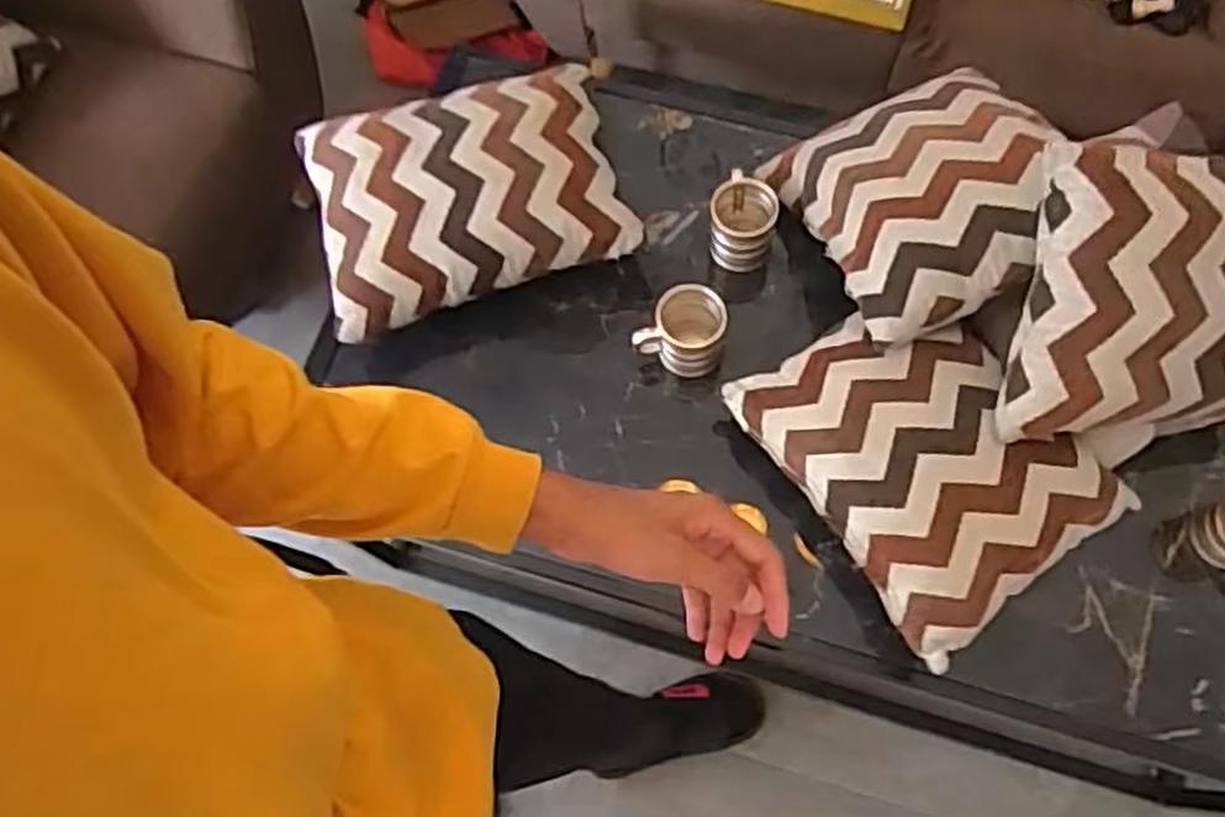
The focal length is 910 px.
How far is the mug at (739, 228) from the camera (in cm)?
107.7
